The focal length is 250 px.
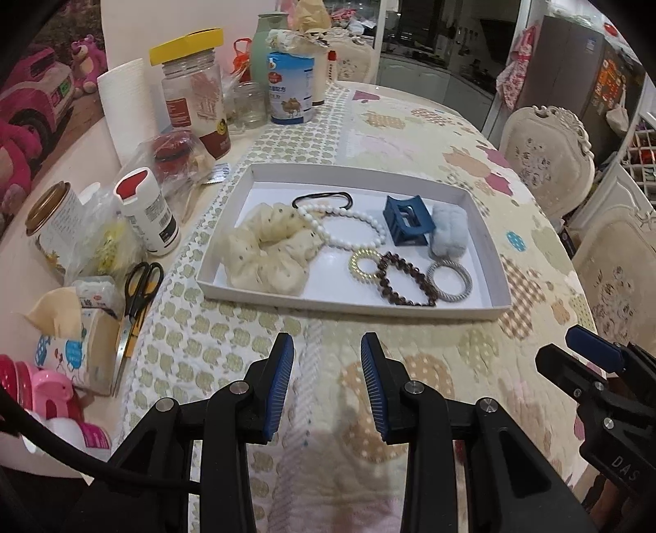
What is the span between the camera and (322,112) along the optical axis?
529 millimetres

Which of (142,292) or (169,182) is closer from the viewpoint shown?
(142,292)

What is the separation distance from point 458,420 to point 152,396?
0.834ft

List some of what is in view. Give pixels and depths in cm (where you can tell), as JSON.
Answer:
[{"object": "white tray", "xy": [498, 312], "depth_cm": 22.8}, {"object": "cream scrunchie", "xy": [265, 256], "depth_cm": 24.1}, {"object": "black hair tie", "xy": [323, 200]}, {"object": "dark bead bracelet", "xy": [404, 279]}, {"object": "paper roll", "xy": [125, 106]}, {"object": "grey coil tie", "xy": [449, 281]}]

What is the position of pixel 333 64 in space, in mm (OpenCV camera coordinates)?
(13, -544, 481)

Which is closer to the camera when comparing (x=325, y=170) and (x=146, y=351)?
(x=146, y=351)

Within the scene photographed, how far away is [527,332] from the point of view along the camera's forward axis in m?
0.241

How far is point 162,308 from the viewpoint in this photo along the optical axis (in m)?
0.231

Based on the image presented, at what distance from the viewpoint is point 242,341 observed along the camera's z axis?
22.4 centimetres

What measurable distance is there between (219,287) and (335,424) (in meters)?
0.160

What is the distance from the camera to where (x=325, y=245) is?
28.9cm

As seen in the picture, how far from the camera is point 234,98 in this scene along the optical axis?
425 mm

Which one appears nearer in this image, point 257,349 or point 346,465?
point 346,465

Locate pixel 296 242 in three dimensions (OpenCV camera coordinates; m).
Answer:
(-0.031, -0.034, 0.250)

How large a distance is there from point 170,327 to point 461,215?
365 millimetres

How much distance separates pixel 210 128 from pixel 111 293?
0.314 meters

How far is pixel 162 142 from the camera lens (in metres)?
0.276

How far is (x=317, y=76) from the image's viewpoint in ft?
1.599
